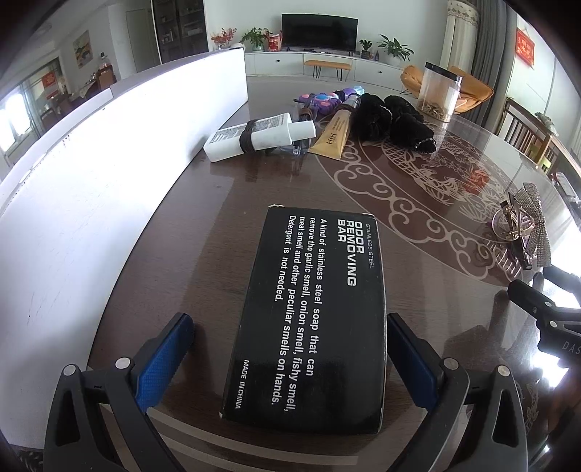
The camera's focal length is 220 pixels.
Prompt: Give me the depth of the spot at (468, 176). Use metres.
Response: The spot at (468, 176) sits about 0.205 m away.

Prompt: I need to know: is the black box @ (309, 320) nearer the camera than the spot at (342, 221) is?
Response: Yes

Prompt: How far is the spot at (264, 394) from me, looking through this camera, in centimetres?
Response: Looks like 6.9 cm.

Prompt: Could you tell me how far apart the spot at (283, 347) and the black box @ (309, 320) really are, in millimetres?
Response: roughly 15 mm

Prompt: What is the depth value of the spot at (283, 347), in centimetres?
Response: It's 7.9 cm away.

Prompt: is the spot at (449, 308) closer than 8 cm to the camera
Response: No

